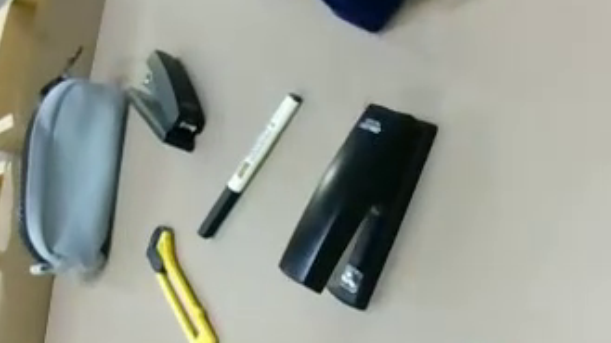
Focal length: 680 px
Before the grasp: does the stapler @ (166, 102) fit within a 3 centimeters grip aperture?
No.
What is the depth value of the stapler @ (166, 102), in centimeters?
About 60.7 centimeters.
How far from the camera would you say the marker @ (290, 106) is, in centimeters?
About 49.8 centimeters.
